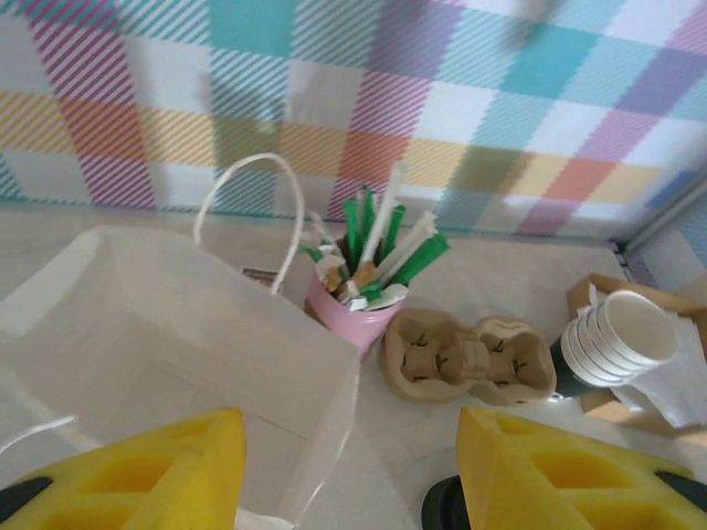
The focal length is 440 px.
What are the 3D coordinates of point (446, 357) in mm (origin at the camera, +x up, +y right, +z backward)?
(-114, 125, -544)

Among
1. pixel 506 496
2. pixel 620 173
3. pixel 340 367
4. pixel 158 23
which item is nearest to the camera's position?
pixel 506 496

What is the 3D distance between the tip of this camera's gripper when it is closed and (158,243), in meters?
0.271

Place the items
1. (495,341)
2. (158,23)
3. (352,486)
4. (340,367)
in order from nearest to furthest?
(340,367) < (158,23) < (352,486) < (495,341)

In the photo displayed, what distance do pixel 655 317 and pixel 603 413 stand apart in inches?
6.75

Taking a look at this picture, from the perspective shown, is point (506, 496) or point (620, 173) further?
point (620, 173)

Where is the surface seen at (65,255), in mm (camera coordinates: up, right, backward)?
(7, -193, -294)

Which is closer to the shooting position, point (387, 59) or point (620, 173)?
point (387, 59)

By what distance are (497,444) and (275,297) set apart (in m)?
0.244

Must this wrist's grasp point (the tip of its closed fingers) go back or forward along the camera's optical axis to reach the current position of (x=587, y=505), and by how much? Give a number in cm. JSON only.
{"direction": "back", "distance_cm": 3.6}

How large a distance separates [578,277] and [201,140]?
648 mm

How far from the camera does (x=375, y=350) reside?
1.932ft

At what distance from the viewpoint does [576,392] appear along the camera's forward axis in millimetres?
555

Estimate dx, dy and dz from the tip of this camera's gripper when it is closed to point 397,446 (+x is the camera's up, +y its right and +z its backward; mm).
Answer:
(-182, 59, -428)

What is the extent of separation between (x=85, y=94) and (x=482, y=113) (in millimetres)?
489

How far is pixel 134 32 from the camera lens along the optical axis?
1.467 feet

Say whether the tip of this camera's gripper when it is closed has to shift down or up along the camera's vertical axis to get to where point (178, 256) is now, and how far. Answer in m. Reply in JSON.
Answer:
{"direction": "up", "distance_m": 0.042}

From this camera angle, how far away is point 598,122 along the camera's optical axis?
1.989 ft

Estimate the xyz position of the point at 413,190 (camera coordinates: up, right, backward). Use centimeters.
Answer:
(11.9, 10.5, -68.3)

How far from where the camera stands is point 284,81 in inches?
20.06

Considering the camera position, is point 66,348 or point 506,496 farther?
point 66,348

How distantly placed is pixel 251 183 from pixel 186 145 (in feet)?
0.347

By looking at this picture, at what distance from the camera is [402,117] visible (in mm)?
569

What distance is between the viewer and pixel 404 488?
0.496 meters

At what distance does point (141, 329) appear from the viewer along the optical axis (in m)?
0.429

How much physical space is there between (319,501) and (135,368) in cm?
26.0

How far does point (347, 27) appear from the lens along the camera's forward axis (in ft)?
1.526
